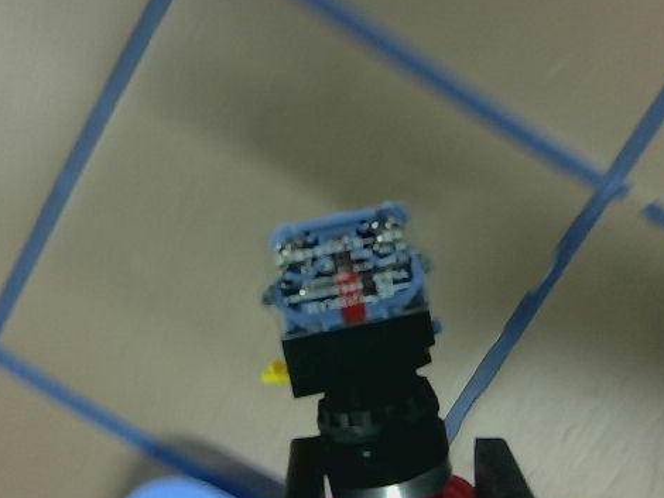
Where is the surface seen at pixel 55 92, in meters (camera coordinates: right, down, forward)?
(-0.148, -0.084, 0.353)

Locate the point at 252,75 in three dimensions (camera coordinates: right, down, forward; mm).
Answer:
(-42, -92, 344)

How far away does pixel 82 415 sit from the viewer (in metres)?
0.373

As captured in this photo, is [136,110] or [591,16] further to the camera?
[136,110]

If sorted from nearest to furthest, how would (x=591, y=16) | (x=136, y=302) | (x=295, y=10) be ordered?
(x=591, y=16)
(x=295, y=10)
(x=136, y=302)

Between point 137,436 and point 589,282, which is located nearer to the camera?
point 589,282

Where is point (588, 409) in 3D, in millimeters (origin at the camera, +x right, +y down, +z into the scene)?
(136, 86, 345)

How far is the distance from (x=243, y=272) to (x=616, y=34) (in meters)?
0.225

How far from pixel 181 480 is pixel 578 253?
0.819 feet

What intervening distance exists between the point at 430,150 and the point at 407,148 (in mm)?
12

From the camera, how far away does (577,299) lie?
33.8 centimetres

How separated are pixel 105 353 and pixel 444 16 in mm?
257

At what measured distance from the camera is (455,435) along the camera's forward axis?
0.353 meters

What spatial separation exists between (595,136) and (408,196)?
3.86 inches

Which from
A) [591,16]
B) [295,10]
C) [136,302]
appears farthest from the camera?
[136,302]

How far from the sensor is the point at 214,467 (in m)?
0.368

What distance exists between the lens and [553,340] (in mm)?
342

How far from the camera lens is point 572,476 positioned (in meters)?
0.354

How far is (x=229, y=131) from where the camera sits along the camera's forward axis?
1.141ft

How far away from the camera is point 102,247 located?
361 millimetres

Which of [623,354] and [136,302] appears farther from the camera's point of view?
[136,302]

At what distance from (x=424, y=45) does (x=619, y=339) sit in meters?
0.183

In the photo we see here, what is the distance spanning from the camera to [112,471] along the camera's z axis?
377 millimetres
